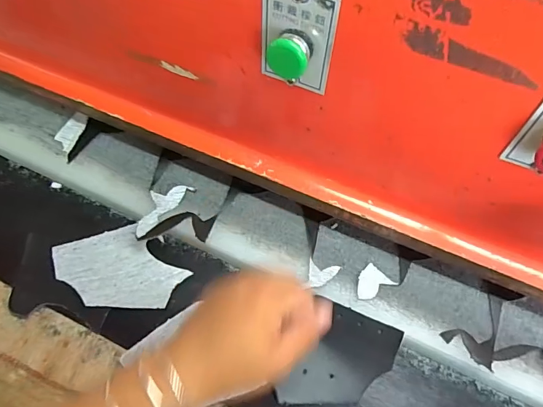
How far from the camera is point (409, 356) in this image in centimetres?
46.2

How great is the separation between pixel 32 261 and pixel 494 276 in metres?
0.507

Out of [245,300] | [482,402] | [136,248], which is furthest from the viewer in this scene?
[136,248]

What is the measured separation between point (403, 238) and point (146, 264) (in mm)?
301

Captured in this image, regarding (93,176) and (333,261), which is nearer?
(333,261)

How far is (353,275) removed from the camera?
470 millimetres

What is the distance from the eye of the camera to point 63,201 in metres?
0.538

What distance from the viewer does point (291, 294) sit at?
0.307 meters

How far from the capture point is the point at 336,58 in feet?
1.089

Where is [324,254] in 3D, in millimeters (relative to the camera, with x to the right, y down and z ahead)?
(62, 59, 482)

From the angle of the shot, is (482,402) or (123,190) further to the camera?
(123,190)

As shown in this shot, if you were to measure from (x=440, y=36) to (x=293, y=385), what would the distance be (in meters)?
0.351

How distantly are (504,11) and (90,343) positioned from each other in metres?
0.462

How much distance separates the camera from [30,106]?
568mm

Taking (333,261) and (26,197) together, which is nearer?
(333,261)

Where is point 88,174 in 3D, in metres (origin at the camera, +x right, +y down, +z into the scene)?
(-0.229, -0.036, 0.532)

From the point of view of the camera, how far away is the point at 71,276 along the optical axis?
1.571ft

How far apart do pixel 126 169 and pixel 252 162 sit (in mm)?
168

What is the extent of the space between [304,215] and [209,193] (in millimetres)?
120

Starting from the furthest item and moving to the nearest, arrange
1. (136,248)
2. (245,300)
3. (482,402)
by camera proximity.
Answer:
(136,248) → (482,402) → (245,300)

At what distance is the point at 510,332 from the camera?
0.445 meters

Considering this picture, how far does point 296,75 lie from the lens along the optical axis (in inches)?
12.92

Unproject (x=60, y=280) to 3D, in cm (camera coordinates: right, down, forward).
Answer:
(-23.5, 8.5, 47.2)
